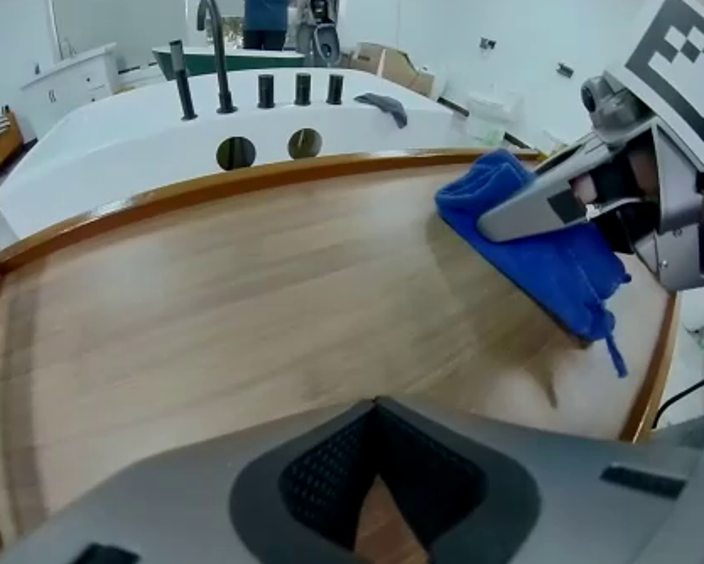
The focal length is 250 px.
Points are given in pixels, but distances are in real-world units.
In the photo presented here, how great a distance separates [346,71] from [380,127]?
664mm

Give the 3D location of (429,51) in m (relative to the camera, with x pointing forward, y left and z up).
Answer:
(2.895, -1.093, 3.445)

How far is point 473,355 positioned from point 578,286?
9.1cm

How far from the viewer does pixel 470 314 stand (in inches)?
5.80

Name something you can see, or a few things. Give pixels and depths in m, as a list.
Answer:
- cloth (552, 255): 0.143 m

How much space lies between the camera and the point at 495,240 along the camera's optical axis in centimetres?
16.4

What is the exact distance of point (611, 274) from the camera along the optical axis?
120mm

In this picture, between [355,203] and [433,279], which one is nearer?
[433,279]

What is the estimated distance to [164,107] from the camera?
22.92 inches

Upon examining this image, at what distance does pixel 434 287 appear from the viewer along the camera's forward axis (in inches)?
6.11

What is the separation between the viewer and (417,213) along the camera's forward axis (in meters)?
0.194

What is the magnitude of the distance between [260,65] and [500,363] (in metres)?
2.436

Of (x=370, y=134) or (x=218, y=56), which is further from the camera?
(x=370, y=134)

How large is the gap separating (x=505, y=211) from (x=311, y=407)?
0.523ft

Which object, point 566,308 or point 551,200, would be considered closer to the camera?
point 551,200

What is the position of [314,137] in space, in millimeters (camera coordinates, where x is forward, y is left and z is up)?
(708, 118, 435)

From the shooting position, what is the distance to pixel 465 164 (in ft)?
0.852

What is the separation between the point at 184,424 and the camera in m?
0.096
